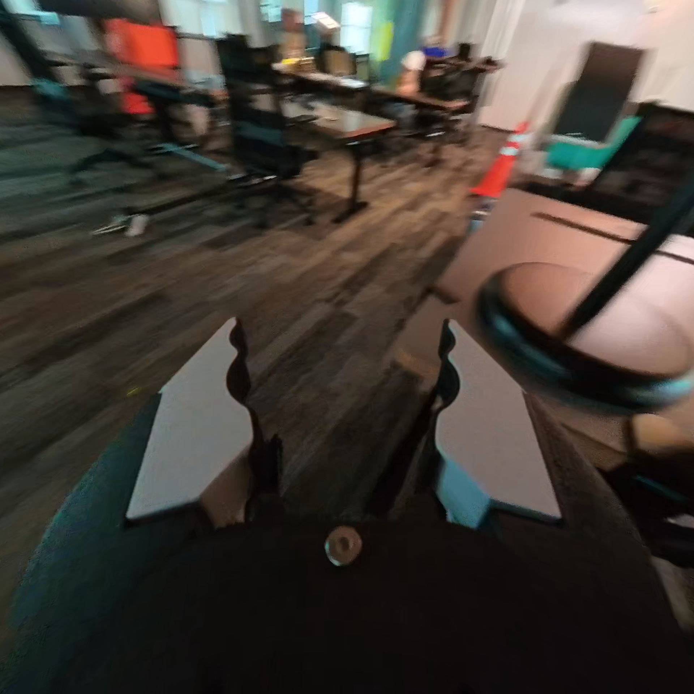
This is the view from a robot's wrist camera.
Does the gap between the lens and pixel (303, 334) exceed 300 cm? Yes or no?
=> no
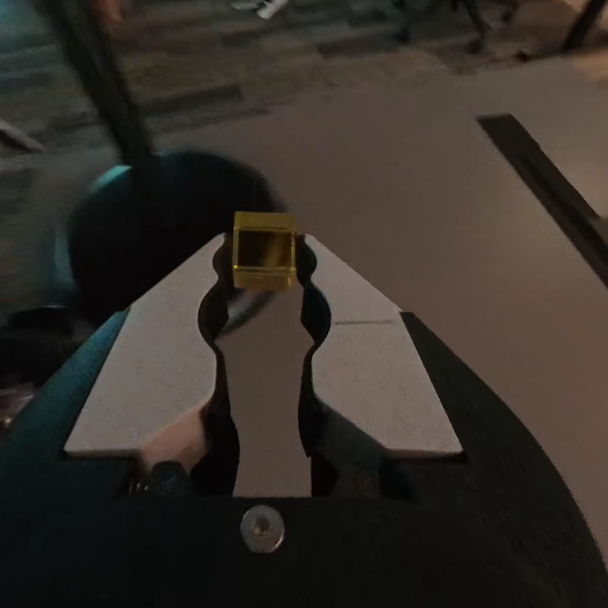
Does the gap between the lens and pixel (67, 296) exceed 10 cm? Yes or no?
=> yes
